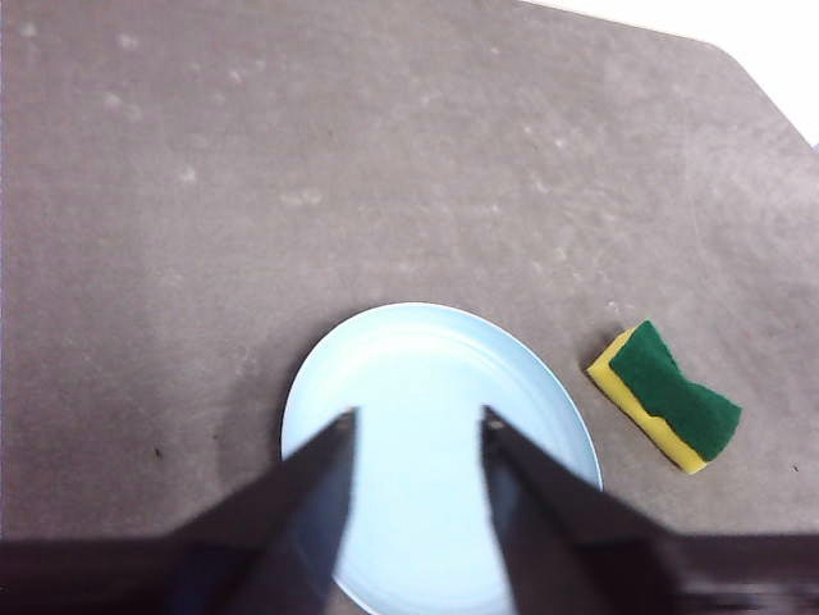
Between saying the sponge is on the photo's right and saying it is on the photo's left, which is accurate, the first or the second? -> The first.
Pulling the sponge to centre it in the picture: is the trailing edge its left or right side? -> Right.
